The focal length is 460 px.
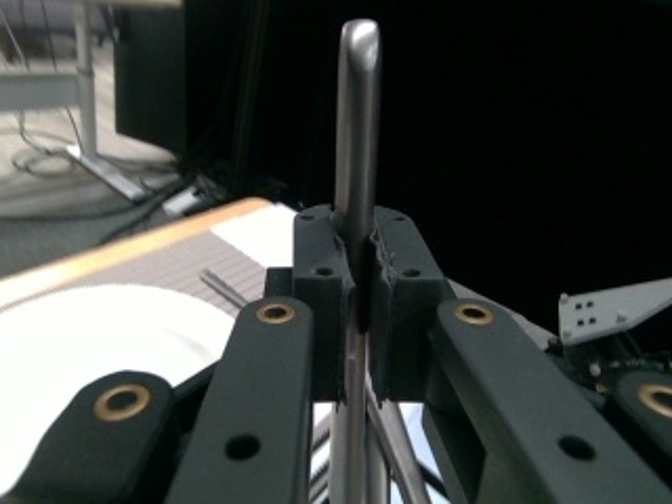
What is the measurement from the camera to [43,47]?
2902 millimetres

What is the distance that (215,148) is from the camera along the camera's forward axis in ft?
6.40

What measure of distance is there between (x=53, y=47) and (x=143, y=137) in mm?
1629

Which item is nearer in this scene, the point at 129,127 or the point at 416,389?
the point at 416,389

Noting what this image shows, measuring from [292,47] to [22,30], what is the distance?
7.775ft

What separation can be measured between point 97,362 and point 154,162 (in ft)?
6.52

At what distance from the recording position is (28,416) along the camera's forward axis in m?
0.28

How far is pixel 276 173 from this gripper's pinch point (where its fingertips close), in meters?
1.69

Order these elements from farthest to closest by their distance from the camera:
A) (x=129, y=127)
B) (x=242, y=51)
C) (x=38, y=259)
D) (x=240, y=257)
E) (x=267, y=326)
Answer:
(x=129, y=127) → (x=242, y=51) → (x=38, y=259) → (x=240, y=257) → (x=267, y=326)

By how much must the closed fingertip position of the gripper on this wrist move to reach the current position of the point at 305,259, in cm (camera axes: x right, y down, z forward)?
(-0.7, 0.6, -1.9)

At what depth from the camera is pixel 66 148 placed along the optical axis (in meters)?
2.02

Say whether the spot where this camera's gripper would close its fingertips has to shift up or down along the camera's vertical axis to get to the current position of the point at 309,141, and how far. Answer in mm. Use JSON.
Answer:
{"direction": "up", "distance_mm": 369}

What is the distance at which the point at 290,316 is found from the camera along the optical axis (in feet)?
0.25

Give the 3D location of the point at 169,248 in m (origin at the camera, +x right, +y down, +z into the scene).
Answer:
(-0.177, -0.003, 0.477)

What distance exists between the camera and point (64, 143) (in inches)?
81.30

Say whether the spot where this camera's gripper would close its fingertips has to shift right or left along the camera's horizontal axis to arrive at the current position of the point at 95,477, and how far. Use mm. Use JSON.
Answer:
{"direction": "left", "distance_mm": 26}

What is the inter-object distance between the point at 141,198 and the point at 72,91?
51.2 cm

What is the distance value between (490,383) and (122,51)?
2.15 m

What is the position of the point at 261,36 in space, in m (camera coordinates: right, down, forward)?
(-0.241, -0.692, 1.452)

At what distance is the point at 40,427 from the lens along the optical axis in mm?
280

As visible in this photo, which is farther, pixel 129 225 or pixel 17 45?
pixel 17 45

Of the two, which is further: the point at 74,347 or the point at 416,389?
the point at 74,347

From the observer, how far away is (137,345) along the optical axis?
13.47 inches

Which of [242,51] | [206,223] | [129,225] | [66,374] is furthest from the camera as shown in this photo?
[242,51]

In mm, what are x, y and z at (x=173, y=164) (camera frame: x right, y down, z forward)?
(-777, -416, 2143)

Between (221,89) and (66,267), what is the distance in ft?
5.16

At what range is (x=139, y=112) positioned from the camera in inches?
75.84
